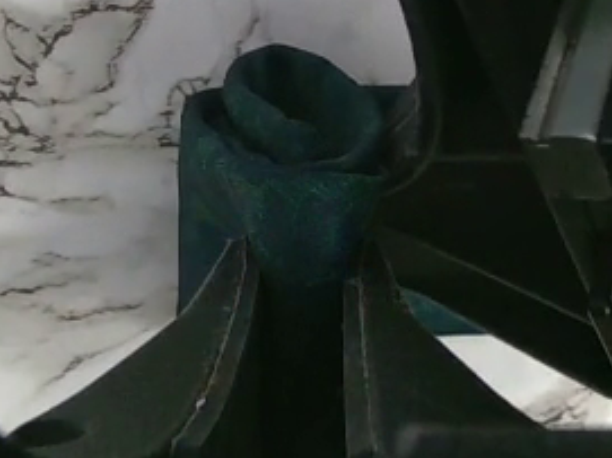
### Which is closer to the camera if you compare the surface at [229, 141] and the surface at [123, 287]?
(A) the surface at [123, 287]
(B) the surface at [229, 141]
(B)

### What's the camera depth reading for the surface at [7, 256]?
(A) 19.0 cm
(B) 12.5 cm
(A)

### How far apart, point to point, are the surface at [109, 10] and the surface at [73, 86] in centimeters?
1.8 cm

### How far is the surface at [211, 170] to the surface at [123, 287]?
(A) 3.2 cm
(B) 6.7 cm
(B)

